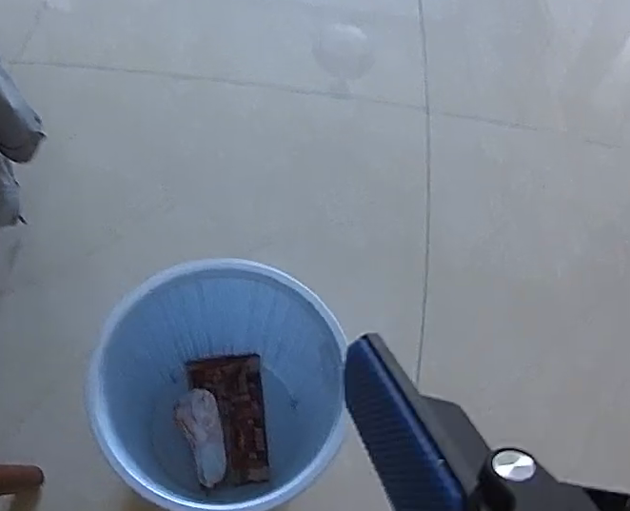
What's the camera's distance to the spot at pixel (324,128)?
It's roughly 97.1 cm from the lens.
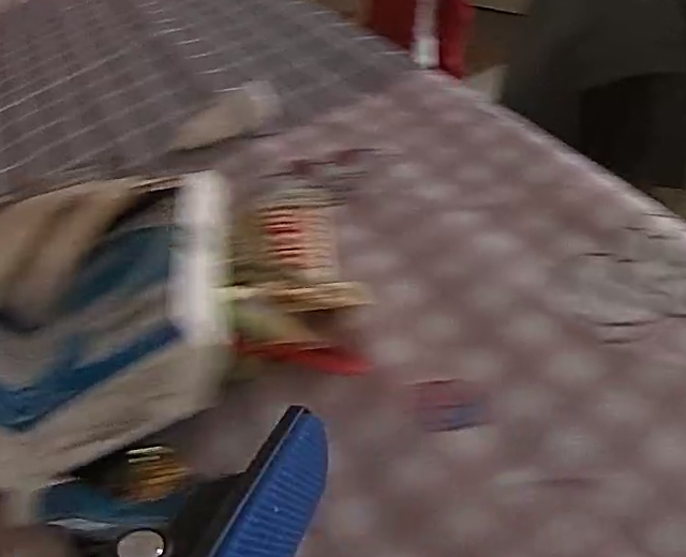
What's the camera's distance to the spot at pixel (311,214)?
It's roughly 31.5 cm from the lens.
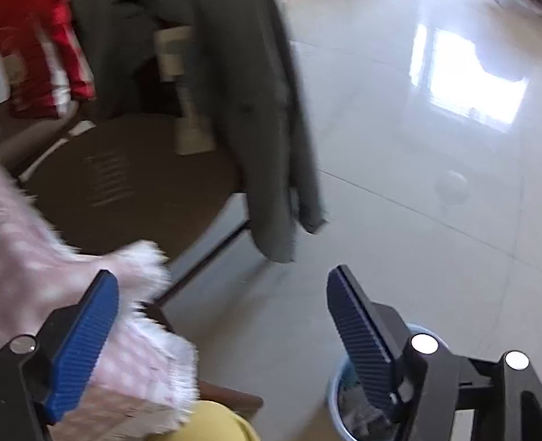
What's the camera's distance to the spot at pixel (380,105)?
It's roughly 133.2 cm from the lens.
